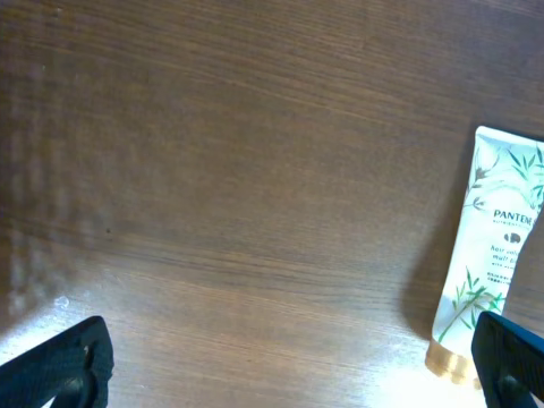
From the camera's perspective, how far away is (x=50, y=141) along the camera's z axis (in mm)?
325

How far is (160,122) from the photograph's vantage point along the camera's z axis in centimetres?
31.6

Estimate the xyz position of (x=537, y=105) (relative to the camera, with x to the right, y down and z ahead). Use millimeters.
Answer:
(224, -83, 294)

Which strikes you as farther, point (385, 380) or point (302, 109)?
point (385, 380)

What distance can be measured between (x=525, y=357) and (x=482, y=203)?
0.253 m

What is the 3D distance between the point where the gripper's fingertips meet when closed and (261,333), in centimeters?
27.1

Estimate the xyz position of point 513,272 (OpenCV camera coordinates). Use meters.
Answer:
(0.224, 0.063, 0.324)

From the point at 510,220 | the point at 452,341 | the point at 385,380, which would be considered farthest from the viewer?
the point at 385,380

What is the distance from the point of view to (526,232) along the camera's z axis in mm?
285

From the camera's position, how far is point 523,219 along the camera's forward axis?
0.282 metres

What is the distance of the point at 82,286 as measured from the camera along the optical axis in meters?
0.351

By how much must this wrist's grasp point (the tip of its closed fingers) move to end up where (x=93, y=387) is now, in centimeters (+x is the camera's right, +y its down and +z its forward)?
(-4.8, 1.1, -0.4)

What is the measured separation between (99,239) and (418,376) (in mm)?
330

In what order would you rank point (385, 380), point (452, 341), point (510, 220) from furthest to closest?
1. point (385, 380)
2. point (452, 341)
3. point (510, 220)

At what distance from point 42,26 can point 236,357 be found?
0.332 m

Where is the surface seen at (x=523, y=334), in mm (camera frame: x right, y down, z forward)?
(55, 29, 76)

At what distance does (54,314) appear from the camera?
359 mm

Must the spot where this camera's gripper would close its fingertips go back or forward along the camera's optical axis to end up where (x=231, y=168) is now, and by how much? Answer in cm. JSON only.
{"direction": "forward", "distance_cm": 22.5}

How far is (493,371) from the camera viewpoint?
0.269 ft

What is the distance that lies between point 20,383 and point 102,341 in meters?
0.028

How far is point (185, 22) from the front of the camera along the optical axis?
0.298 meters

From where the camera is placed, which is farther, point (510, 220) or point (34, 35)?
point (34, 35)

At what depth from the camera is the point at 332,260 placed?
1.087 ft

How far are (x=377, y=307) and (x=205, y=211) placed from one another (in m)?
0.182

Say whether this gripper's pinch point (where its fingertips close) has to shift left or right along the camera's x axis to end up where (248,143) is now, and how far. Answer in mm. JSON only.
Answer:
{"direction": "left", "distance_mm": 24}

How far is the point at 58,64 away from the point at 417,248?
1.129 ft
